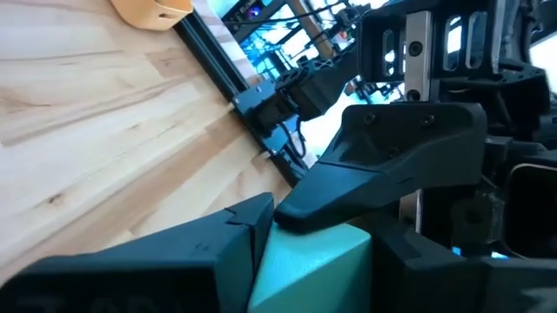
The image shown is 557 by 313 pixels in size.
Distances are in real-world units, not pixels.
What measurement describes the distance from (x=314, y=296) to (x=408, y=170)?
5.7cm

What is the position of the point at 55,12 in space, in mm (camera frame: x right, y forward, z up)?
(-255, 315, 166)

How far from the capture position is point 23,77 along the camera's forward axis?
10.14 inches

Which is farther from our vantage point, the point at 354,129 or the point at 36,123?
the point at 36,123

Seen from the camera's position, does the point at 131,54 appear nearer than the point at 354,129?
No

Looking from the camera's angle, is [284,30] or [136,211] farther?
[284,30]

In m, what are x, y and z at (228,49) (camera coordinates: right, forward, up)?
(-0.113, 0.603, 0.237)

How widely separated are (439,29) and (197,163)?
32.3cm

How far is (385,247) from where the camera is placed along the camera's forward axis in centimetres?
7.0

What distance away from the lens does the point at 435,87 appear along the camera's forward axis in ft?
0.41

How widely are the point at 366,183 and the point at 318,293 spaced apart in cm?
4.0

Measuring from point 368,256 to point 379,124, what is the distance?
0.212 ft

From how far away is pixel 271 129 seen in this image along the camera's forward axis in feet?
1.72

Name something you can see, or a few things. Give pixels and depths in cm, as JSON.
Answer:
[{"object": "light cyan block", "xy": [306, 267], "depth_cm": 6.7}]

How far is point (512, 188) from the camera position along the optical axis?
0.410ft

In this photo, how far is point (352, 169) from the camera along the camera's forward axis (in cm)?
10.2

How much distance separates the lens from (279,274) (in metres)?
0.07

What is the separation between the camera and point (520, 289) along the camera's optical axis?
3.5cm
